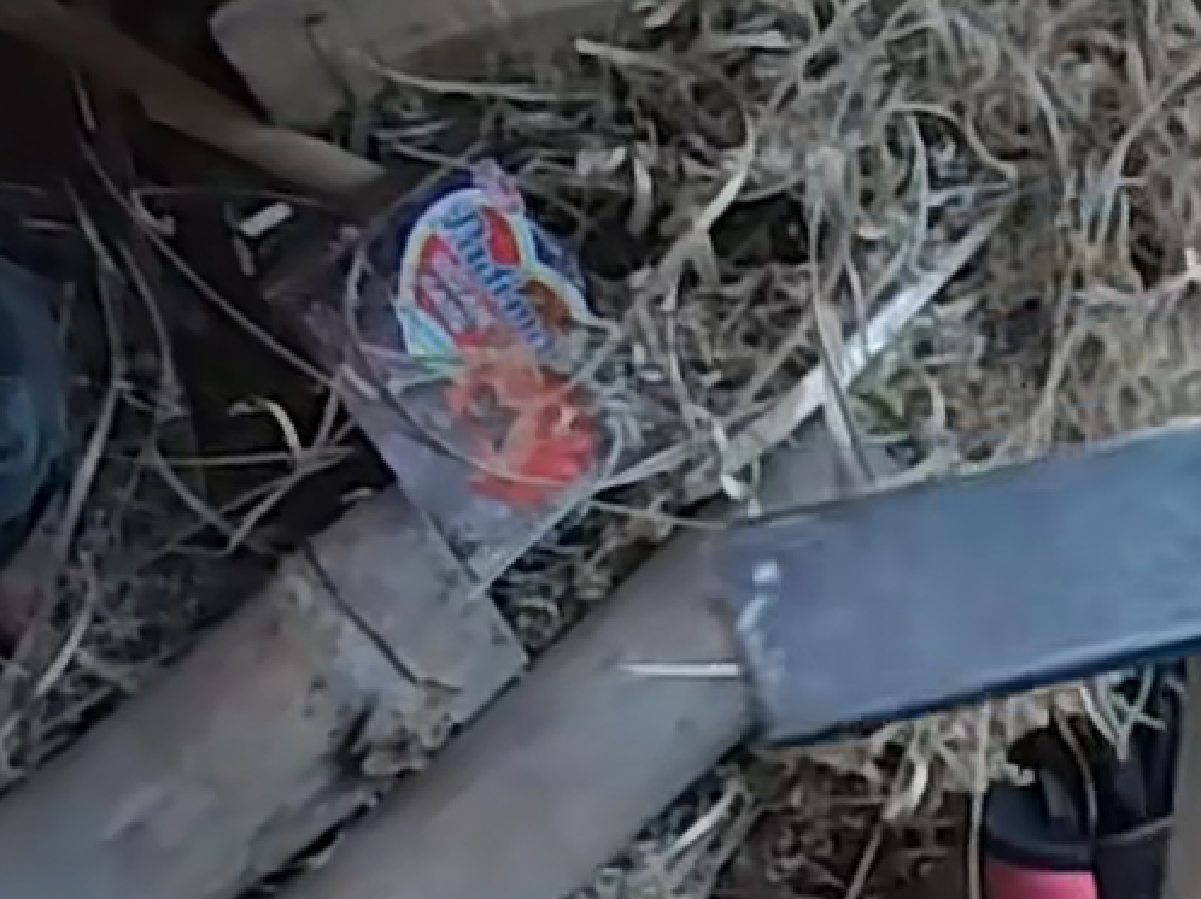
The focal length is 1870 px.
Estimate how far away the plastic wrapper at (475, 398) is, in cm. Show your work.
Endpoints: (379, 214), (571, 513)
Physical size: about 8.4 cm
Size in the image = sqrt((571 - 379)^2 + (513 - 214)^2) = 355 px
Depth = focal length * physical size / size in the image = 1870 * 8.4 / 355 = 44.2 cm
